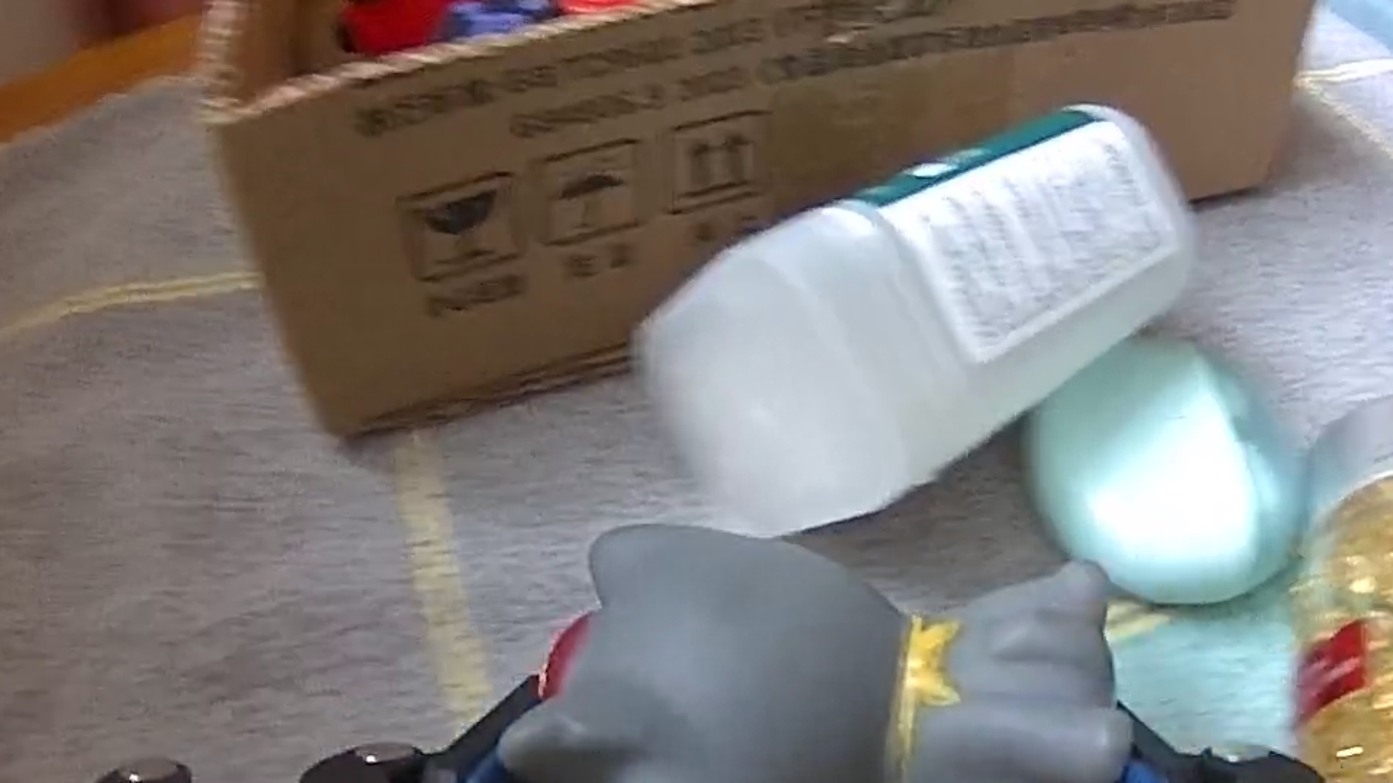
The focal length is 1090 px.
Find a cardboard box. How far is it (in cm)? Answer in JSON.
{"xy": [460, 223], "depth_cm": 18.3}
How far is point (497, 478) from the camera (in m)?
0.20
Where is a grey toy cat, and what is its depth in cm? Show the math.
Pixel: (759, 722)
Opposite edges: (547, 696), (1125, 758)
Size in pixels = sqrt((1125 - 547)**2 + (758 - 696)**2) = 581 px
Real size ~ 6.7 cm
Distance from the camera = focal length * real size / size in pixels = 1090 * 6.7 / 581 = 12.6 cm
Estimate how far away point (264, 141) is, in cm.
15.4
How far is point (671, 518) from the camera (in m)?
0.20
